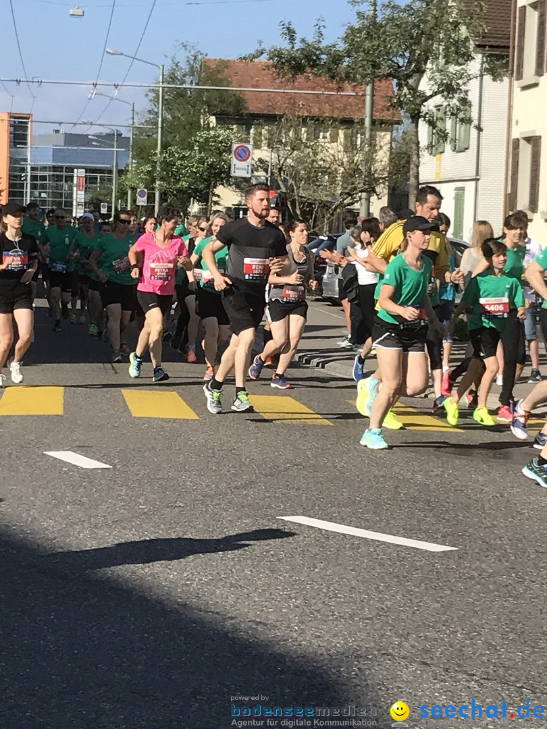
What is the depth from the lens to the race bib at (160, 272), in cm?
1507.0
